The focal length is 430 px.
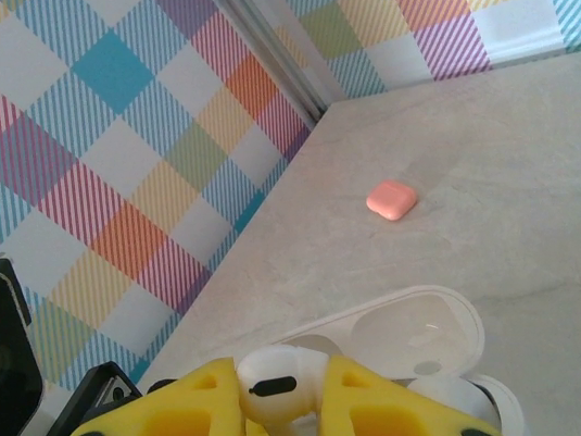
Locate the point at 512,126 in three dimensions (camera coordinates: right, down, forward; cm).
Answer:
(25.0, -10.3, 49.0)

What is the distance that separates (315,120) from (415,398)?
813mm

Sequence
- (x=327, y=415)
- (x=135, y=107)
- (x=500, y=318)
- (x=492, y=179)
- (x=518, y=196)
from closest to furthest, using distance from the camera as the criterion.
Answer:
1. (x=327, y=415)
2. (x=500, y=318)
3. (x=518, y=196)
4. (x=492, y=179)
5. (x=135, y=107)

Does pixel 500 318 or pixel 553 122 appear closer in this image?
pixel 500 318

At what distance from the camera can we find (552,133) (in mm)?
448

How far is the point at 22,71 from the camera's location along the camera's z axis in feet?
1.737

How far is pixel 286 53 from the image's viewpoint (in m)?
0.777

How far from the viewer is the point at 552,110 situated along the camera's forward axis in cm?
46.9

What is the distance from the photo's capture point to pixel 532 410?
11.71 inches

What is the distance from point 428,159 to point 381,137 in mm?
111

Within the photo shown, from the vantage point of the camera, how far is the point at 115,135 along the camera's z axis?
2.003 feet

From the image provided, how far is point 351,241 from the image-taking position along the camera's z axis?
1.714 feet

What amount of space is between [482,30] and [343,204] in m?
0.288

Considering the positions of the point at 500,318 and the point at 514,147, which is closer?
the point at 500,318

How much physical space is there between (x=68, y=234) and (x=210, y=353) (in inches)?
10.04

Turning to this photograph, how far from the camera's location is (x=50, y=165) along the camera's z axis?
0.555 m

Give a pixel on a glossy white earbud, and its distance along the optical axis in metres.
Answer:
(285,381), 0.081 metres

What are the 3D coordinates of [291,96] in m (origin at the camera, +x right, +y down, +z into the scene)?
(0.002, -0.234, 0.825)
